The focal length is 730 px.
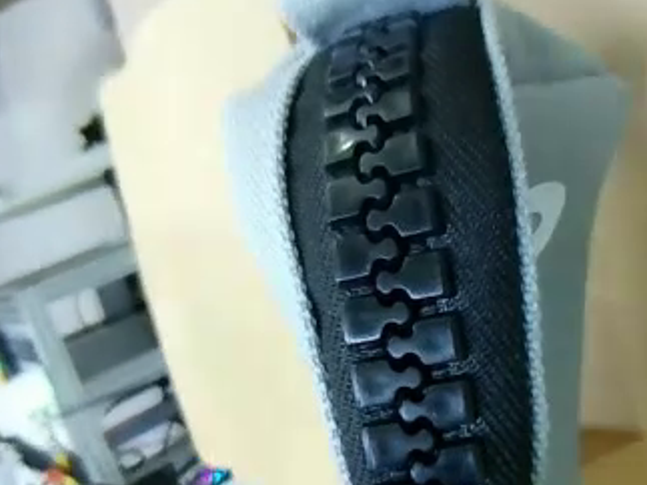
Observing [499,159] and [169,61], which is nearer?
[499,159]

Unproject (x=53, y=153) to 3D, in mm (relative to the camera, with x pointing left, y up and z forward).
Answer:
(1185, 392, 3035)

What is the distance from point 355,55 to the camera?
93 millimetres

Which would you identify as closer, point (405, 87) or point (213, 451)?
point (405, 87)

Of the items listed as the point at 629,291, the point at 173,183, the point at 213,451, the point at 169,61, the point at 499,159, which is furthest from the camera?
the point at 213,451

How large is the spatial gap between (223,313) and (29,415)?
1.566 meters

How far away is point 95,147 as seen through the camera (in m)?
2.207

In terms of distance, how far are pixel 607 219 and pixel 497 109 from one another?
20.9 centimetres

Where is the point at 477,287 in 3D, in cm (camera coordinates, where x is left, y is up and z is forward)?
(-1.8, -0.5, 8.5)

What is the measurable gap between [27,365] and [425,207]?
1949mm

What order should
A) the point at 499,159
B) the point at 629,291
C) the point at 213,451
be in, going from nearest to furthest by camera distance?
the point at 499,159 < the point at 629,291 < the point at 213,451

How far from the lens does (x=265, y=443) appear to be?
1.174 feet

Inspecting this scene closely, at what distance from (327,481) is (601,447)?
0.125 metres

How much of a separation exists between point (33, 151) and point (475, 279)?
11.392ft

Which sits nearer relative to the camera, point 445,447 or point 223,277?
point 445,447

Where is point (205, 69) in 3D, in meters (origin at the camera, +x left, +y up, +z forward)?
(0.051, 0.073, 0.300)

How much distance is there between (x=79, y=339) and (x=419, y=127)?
2.035 m

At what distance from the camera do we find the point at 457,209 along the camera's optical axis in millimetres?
85

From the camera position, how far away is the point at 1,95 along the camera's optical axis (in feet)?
11.240

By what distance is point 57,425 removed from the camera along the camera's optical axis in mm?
1691

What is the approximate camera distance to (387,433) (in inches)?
3.46

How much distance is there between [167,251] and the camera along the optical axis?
0.386m

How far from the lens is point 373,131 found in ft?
0.289
